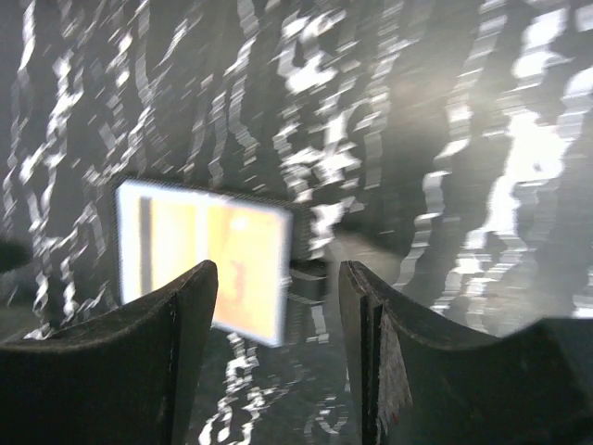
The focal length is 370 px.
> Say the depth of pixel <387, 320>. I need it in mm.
It's about 83 mm away.
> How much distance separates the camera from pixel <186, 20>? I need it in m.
That's 0.231 m.
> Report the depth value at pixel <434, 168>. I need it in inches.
Estimated at 8.0 in.
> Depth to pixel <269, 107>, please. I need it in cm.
Roughly 22.6 cm from the viewpoint.
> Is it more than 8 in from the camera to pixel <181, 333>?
No
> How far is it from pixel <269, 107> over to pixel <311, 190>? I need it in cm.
Roughly 5.8 cm.
